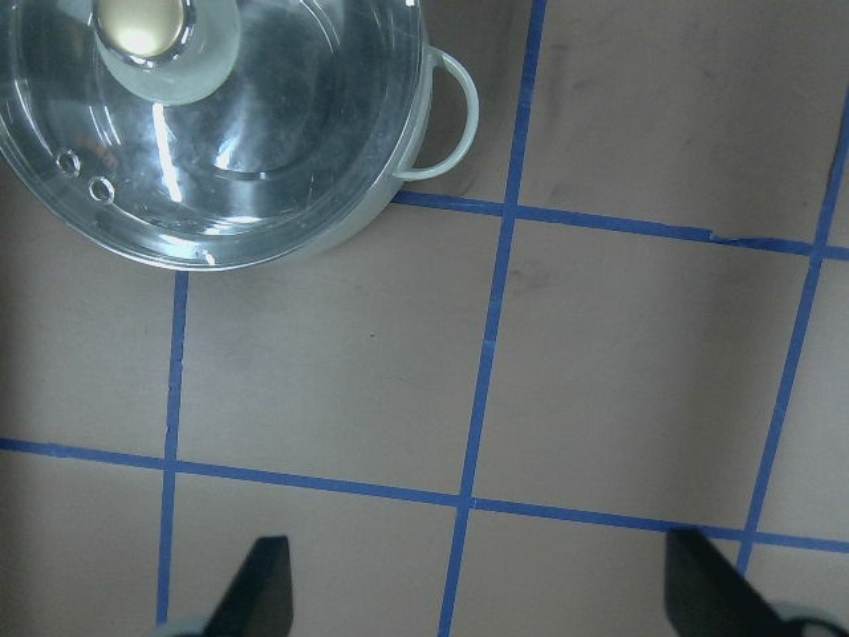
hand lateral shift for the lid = left: 15.1 centimeters
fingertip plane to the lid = 22.6 centimeters
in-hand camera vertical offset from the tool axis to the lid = up: 15.0 centimeters
